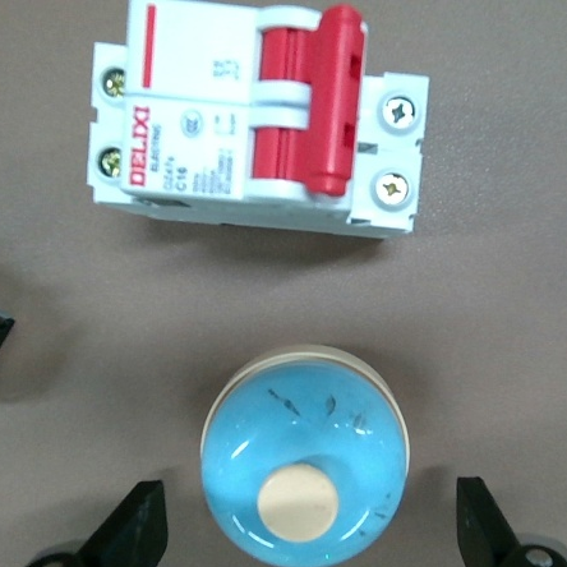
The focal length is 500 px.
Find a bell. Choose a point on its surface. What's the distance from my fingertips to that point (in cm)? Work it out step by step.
Where the fingertips would meet: pixel (311, 488), depth ≈ 16.4 cm
Bell: pixel (303, 479), depth ≈ 12.2 cm
Ahead = object depth - fingertip depth = 12.2 - 16.4 = -4.2 cm
Right of the fingertips ≈ 0.1 cm
Down from the fingertips ≈ -1.7 cm
Distance = sqrt(ahead^2 + right^2 + down^2) = sqrt((-4.2)^2 + 0.1^2 + (-1.7)^2) = 4.5 cm
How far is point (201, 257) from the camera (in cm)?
15.6
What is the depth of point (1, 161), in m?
0.151
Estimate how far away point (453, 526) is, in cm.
16.8
